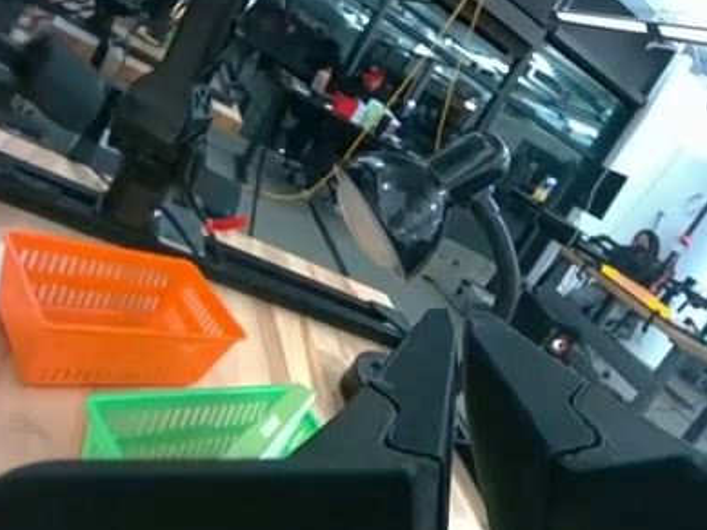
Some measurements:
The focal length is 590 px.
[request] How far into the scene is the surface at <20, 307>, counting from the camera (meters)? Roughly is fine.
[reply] Its depth is about 0.40 m.
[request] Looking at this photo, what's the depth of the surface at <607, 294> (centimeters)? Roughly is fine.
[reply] Looks like 344 cm.
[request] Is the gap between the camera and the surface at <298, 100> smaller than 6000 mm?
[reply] Yes
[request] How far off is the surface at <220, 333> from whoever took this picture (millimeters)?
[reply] The surface at <220, 333> sits about 493 mm away.
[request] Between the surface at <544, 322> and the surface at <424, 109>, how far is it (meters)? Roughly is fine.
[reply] That's roughly 1.79 m.
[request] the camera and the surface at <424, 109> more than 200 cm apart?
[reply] Yes
